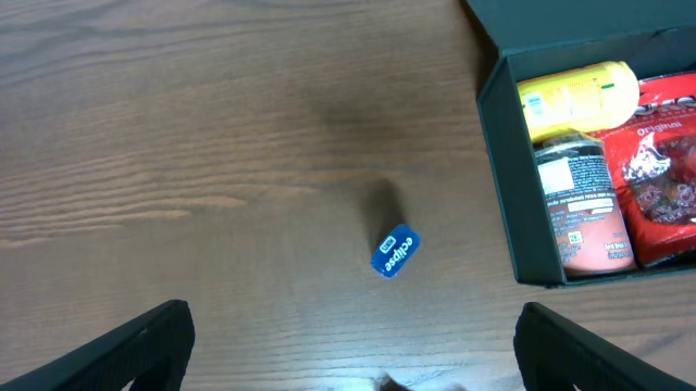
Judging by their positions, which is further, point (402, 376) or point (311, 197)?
point (311, 197)

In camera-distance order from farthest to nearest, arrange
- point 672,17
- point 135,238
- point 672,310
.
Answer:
point 135,238
point 672,310
point 672,17

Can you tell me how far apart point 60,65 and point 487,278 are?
52.6cm

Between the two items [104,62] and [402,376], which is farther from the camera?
[104,62]

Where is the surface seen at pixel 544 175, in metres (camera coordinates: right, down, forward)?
(0.152, -0.016, 0.275)

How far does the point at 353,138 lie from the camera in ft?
1.176

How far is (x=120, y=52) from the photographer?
1.332 feet

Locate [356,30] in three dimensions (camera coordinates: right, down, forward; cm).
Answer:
(0.6, -18.0, 38.3)

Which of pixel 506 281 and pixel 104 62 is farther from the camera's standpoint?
pixel 104 62

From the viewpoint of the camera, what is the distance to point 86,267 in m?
0.357

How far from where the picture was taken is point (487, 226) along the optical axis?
0.329 metres

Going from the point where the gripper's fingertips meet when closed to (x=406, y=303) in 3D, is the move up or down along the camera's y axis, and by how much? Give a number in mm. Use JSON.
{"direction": "down", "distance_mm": 65}

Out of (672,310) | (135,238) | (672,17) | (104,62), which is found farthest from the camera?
(104,62)

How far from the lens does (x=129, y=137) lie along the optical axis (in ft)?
1.253

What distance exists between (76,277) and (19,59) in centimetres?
27.9

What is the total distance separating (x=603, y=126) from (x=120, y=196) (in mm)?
467

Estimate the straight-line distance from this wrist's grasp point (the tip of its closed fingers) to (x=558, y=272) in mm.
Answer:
209

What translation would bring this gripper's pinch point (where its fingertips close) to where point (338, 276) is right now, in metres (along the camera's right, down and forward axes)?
(-0.010, 0.042, 0.237)

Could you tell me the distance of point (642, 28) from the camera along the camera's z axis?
27.0 centimetres

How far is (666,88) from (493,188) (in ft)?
0.569

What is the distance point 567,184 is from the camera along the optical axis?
266 millimetres

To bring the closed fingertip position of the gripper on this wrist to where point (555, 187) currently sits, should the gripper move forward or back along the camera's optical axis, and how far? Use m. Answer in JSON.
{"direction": "forward", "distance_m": 0.174}

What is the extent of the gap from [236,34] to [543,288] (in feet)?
1.346

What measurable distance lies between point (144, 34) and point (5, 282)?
305 mm

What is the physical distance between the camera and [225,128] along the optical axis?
374 mm

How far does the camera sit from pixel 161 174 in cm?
37.0

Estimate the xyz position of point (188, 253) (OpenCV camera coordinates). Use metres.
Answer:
(-0.161, 0.058, 0.350)
